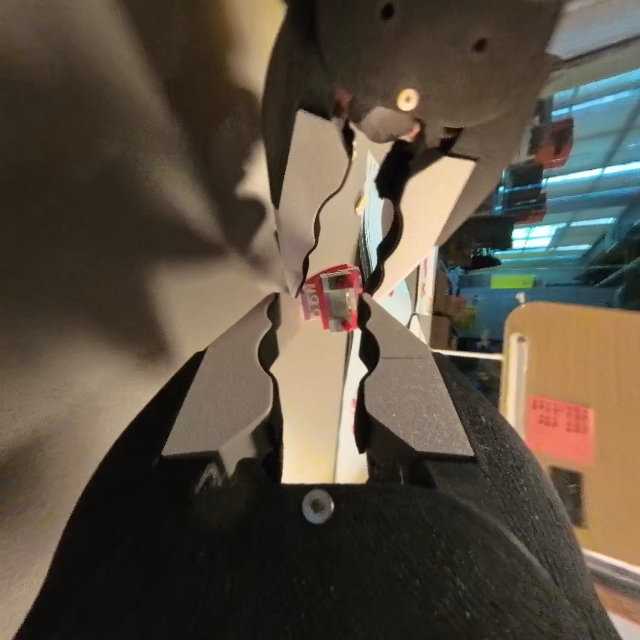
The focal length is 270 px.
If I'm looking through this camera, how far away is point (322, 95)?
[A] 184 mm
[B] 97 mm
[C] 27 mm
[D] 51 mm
B
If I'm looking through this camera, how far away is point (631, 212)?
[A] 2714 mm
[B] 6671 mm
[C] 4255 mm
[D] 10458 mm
C
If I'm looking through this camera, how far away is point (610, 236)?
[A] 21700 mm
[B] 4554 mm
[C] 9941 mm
B
